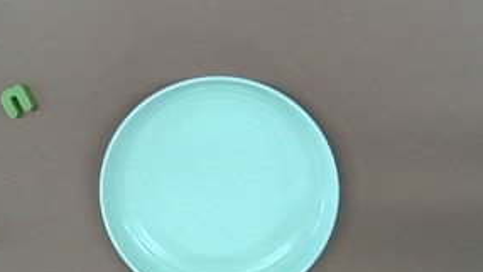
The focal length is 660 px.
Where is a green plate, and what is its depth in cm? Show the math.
Location: (222, 190)
Opposite edges: (100, 191), (338, 191)
Size in pixels = 338 - 100 = 238 px
Actual size: about 19.9 cm
Distance from the camera = focal length * actual size / size in pixels = 660 * 19.9 / 238 = 55.2 cm
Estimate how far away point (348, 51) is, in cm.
54.3
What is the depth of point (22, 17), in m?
0.549
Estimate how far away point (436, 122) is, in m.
0.550
